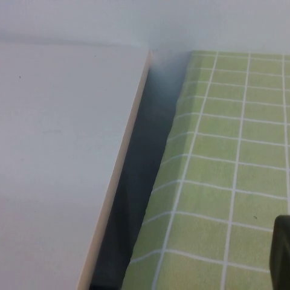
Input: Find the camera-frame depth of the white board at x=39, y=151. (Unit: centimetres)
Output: 40.7
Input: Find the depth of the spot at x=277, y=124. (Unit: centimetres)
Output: 42.7
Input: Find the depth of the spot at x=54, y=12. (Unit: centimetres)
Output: 60.6
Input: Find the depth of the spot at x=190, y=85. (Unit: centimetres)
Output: 51.1
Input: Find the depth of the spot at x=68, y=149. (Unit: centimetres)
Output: 40.8
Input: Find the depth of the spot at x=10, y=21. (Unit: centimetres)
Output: 63.4
